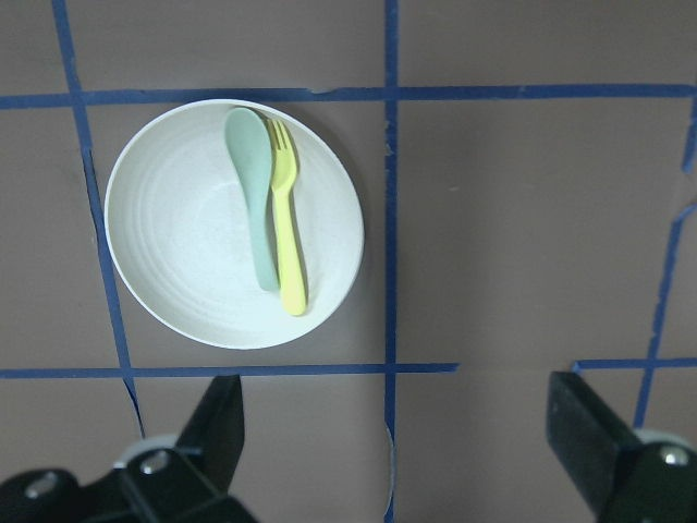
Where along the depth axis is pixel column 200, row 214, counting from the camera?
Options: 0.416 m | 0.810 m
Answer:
0.416 m
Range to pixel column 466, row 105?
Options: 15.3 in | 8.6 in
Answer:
15.3 in
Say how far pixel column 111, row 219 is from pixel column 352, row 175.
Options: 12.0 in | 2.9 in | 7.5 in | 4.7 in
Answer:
7.5 in
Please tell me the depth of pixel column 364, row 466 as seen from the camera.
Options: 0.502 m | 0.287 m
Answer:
0.502 m
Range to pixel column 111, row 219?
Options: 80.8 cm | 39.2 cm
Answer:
39.2 cm
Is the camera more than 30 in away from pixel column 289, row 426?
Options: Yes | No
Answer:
No
